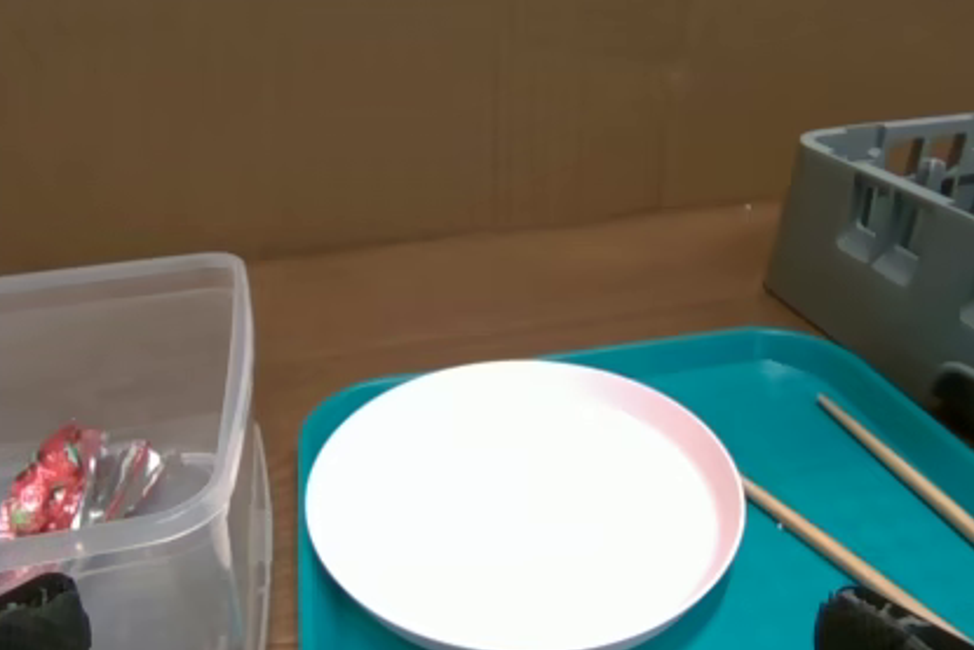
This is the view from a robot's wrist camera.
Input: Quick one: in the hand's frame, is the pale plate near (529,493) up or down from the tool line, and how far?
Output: Shift 140 millimetres down.
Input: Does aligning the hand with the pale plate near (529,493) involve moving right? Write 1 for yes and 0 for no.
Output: 1
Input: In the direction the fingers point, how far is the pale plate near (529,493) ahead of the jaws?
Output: I'd say 211 millimetres.
